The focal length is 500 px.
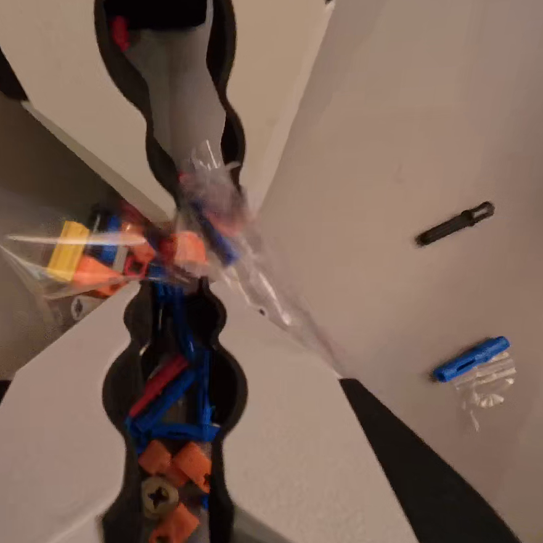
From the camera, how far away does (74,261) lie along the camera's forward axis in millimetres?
140

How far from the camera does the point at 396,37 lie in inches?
7.39

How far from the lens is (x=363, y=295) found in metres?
0.17

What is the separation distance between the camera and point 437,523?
0.07m

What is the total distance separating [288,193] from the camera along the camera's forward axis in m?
0.17

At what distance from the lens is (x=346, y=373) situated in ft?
0.53

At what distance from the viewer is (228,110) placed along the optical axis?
0.12m

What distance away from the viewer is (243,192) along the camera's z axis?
0.448 ft
